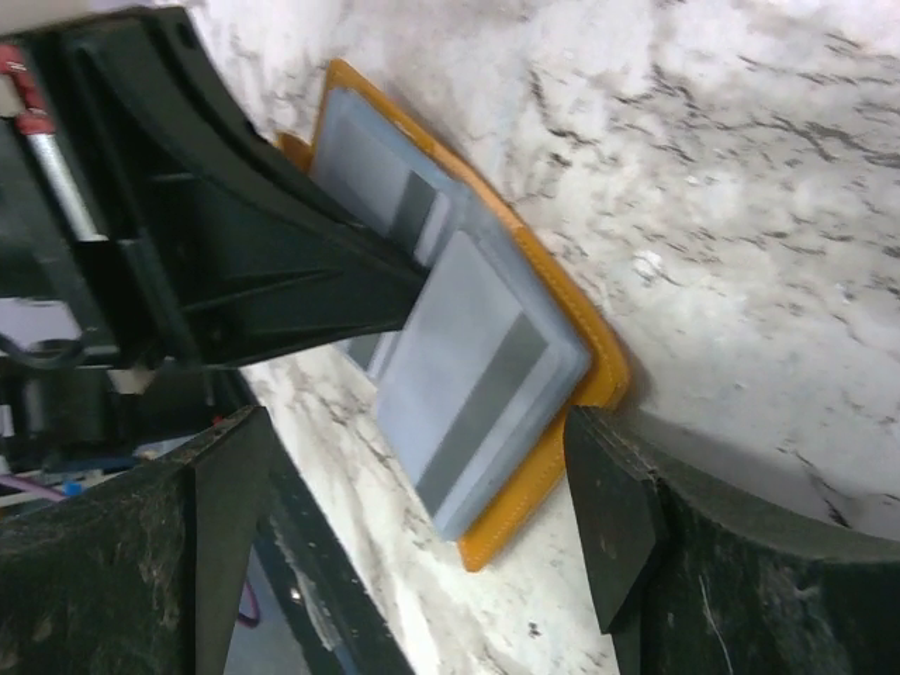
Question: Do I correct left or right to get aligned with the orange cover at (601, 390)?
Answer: Right

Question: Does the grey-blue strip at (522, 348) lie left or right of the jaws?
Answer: Right

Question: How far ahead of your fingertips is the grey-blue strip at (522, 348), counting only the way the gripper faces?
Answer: 0.020 m

